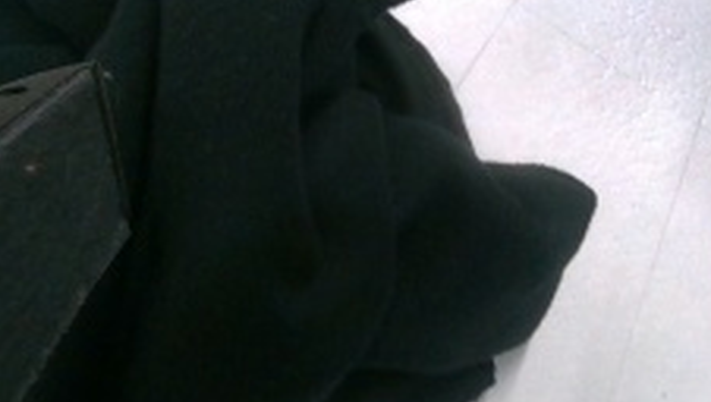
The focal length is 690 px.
Input: Find the distance between the spot at pixel column 571, row 227 and the camera. Measure in centimetres.
Output: Maybe 16.6 cm.
Input: What distance separates the spot at pixel column 583, row 51 from the camera in centimetres?
Output: 27.3 cm from the camera.
Input: distance the spot at pixel column 602, row 277 and the black cloth at column 281, row 139
Measure in centimetres.
Output: 15.3 cm or so.
Input: In terms of depth, which comes first from the camera: the spot at pixel column 58, row 130 or the black cloth at column 281, row 139?
Output: Looks like the spot at pixel column 58, row 130.
Input: Which is further off, the spot at pixel column 58, row 86 or the spot at pixel column 602, row 277?
Output: That's the spot at pixel column 602, row 277.
Input: What distance is there between the spot at pixel column 571, row 227 and the spot at pixel column 514, row 70 in centimetres?
Output: About 10.9 cm apart.
